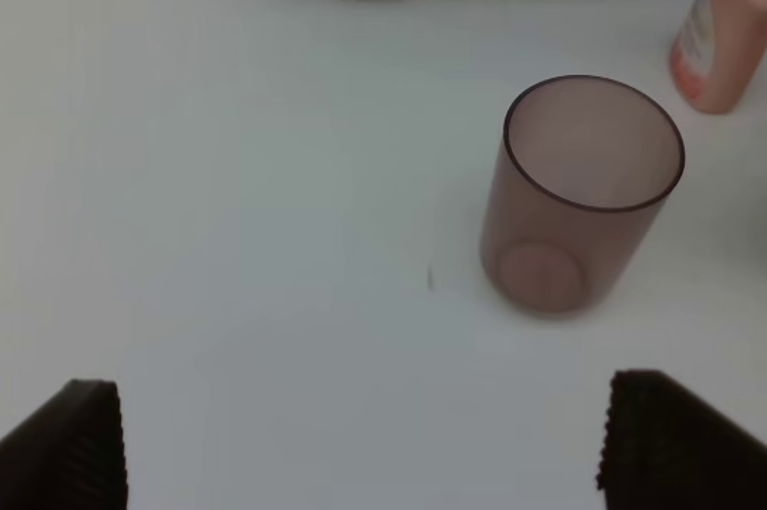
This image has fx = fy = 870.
<question>Can you see if the mauve cup seen at (588, 167) is left of the fingertips?</question>
<answer>No.</answer>
<question>Along the gripper's pointing direction, would the mauve cup seen at (588, 167) lie beyond a 10 cm advance?</question>
<answer>Yes.</answer>
